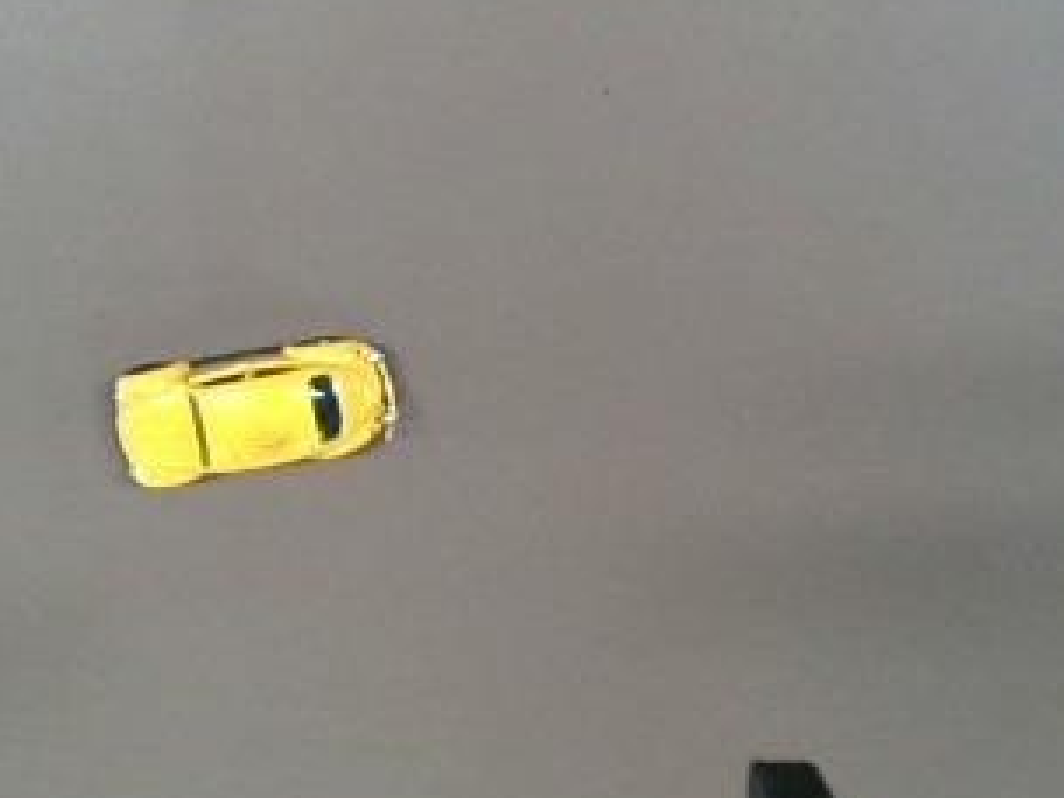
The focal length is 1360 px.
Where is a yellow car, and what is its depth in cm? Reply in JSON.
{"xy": [250, 411], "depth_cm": 51.6}
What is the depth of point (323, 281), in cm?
54.3
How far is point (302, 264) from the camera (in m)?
0.54
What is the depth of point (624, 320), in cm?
54.2
